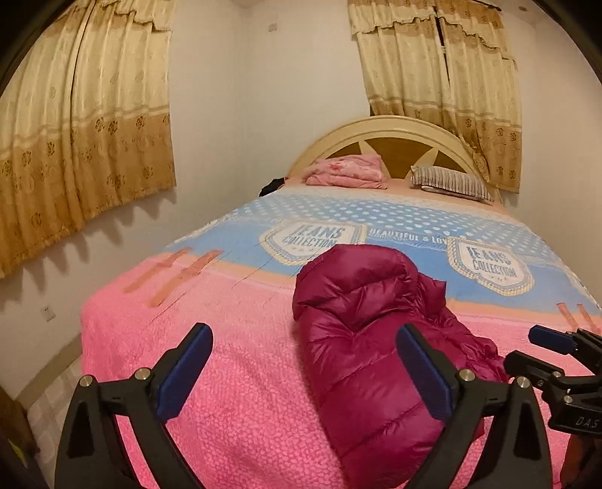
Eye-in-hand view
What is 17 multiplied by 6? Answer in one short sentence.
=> 17 multiplied by 6 is 102.
What distance is the headboard at <391, 131> from the camera at? Tell me briefly.
=> 5.1 feet from the camera.
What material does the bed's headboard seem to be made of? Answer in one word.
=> Wood
Which is further off, the spot at pixel <382, 114> or the bed at <251, 363>? Tell me briefly.
=> the spot at pixel <382, 114>
What's the distance to the spot at pixel <163, 347> from the camera position? Tell me briefly.
=> Approximately 1.0 feet.
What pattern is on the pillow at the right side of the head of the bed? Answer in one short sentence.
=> The pillow has a striped pattern.
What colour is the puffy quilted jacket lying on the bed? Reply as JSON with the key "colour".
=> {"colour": "maroon"}
